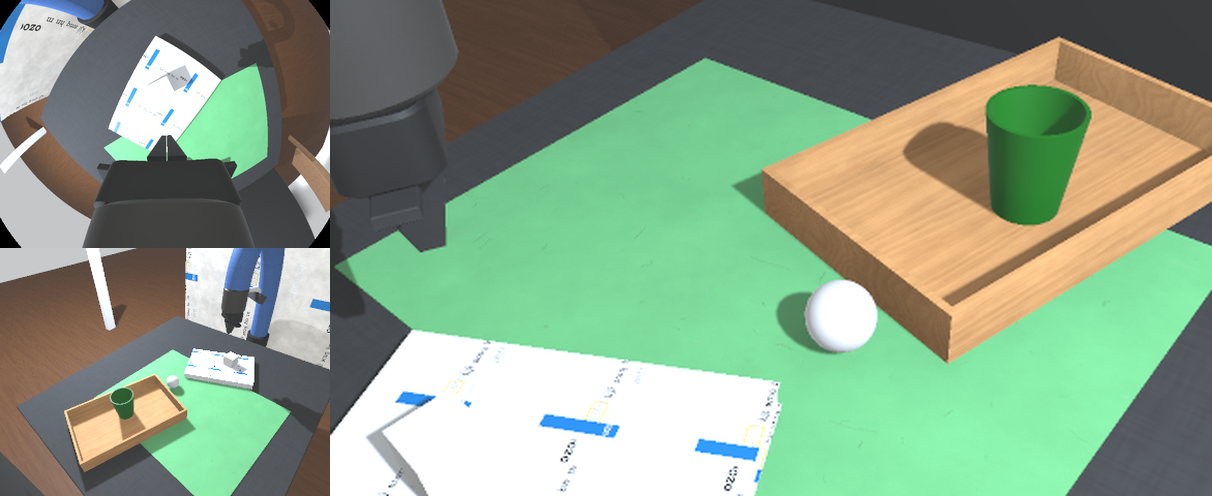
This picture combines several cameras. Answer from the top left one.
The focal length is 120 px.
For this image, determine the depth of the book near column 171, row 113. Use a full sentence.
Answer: The z-distance from the camera to the book near column 171, row 113 is 0.250 m.
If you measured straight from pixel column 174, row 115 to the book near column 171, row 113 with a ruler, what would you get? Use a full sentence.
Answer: The segment joining pixel column 174, row 115 and the book near column 171, row 113 has a length of 0.008 m.
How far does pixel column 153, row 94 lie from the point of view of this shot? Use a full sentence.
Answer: In this image, the depth of pixel column 153, row 94 is roughly 0.195 m.
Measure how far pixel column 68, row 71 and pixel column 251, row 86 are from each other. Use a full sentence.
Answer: The actual distance between pixel column 68, row 71 and pixel column 251, row 86 is close to 0.484 m.
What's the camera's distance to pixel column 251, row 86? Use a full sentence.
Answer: The distance between the lens and pixel column 251, row 86 is 0.235 m.
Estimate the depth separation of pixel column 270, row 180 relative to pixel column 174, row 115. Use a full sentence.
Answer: Depth-wise, pixel column 270, row 180 exceeds pixel column 174, row 115 by 0.178 m.
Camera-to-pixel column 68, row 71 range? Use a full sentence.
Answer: Measured from the camera, pixel column 68, row 71 is 0.217 m away.
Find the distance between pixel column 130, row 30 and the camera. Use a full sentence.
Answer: Along the camera's viewing axis, pixel column 130, row 30 is 0.188 m out.
